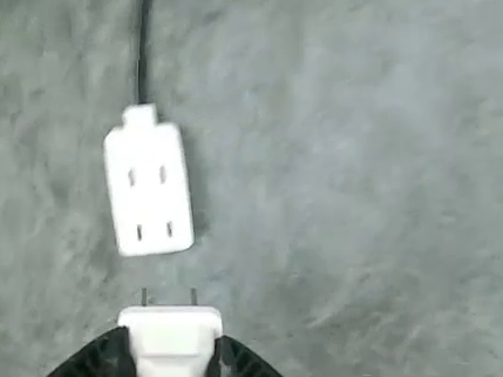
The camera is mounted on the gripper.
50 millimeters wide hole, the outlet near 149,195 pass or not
Yes.

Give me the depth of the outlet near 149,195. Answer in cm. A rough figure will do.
20 centimeters.

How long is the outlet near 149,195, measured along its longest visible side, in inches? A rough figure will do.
2 inches.

